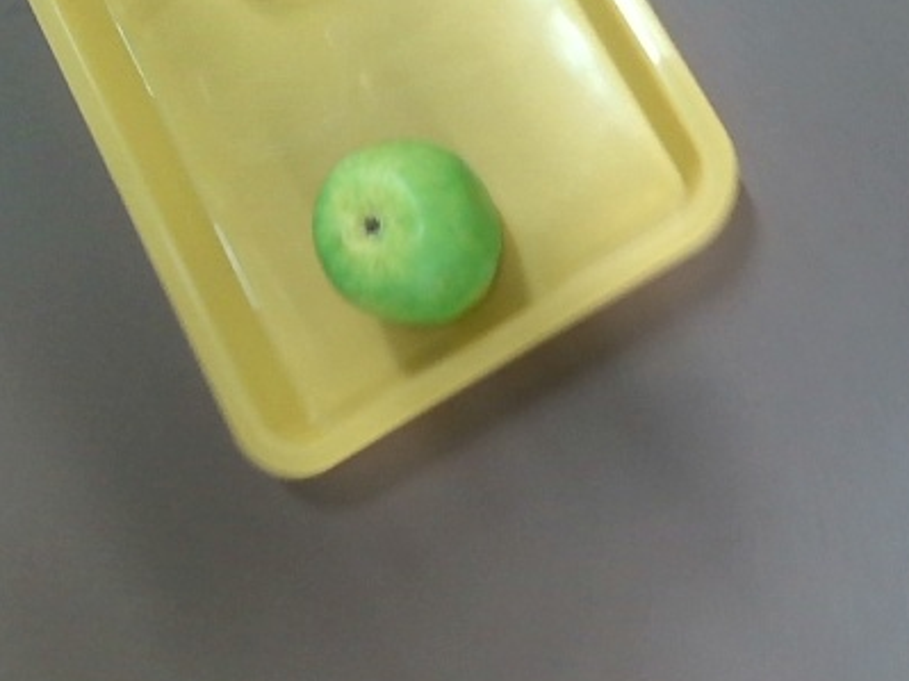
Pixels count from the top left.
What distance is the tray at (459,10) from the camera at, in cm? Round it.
42 cm

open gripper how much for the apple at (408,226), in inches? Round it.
3 in

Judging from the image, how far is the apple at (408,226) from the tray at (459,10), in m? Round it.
0.14 m

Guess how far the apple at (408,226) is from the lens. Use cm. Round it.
35 cm

